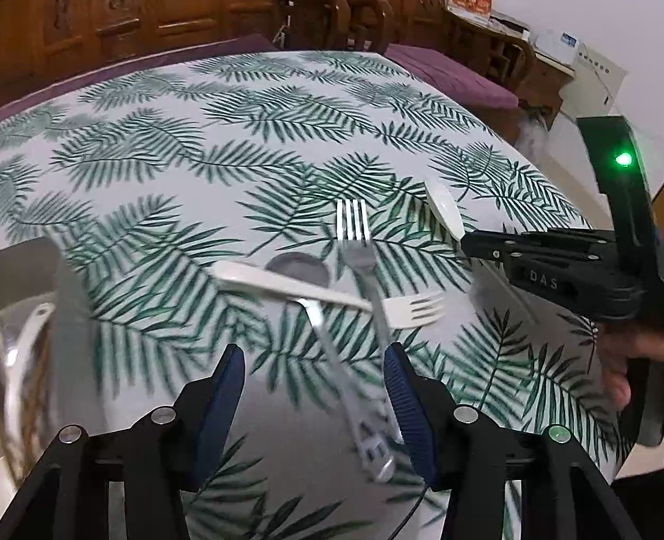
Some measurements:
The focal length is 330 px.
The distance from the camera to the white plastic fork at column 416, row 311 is 23 cm.
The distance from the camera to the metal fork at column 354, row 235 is 26 cm.
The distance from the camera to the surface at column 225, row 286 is 22 cm.
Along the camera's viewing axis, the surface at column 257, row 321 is 20 cm out.
